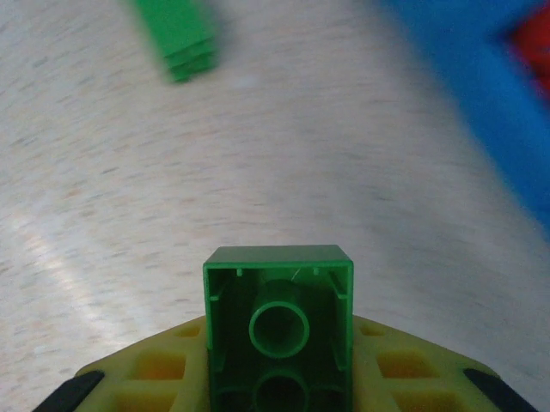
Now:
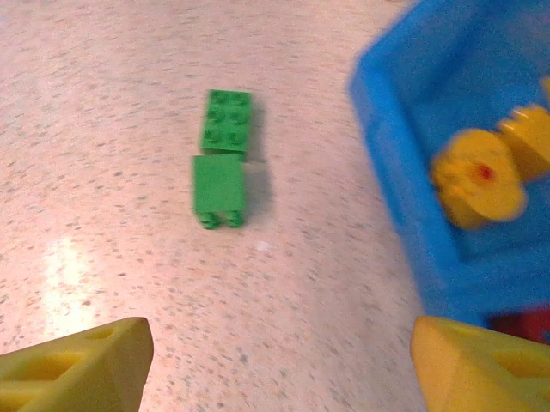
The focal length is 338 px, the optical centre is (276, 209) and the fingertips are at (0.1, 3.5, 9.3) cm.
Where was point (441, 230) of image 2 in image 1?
out of view
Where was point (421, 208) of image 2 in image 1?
out of view
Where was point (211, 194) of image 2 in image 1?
[170, 29]
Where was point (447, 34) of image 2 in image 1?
out of view
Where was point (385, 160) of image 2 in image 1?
out of view
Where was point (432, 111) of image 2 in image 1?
out of view
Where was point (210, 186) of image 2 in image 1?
[164, 21]
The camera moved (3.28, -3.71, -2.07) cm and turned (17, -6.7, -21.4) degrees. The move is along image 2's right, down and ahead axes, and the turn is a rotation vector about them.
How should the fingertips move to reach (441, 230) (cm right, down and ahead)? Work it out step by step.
In image 1: out of view, so can't triangulate
Depth by eye ≈ 18.2 cm
Right of the camera = (x − centre x) × depth ÷ focal length = (441 − 276) × 18.2 ÷ 338 = 8.9 cm
Down from the camera = (y − centre y) × depth ÷ focal length = (230 − 209) × 18.2 ÷ 338 = 1.1 cm
Offset = (right, down, depth) − fingertips = (8.9, 1.1, 18.2) − (0.1, 3.5, 9.3) = (8.8, -2.4, 8.9) cm
Between the fingers? no
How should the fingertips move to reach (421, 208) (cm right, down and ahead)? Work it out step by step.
In image 1: out of view, so can't triangulate
Depth by eye ≈ 18.6 cm
Right of the camera = (x − centre x) × depth ÷ focal length = (421 − 276) × 18.6 ÷ 338 = 8.0 cm
Down from the camera = (y − centre y) × depth ÷ focal length = (208 − 209) × 18.6 ÷ 338 = -0.1 cm
Offset = (right, down, depth) − fingertips = (8.0, -0.1, 18.6) − (0.1, 3.5, 9.3) = (7.9, -3.6, 9.3) cm
Between the fingers? no
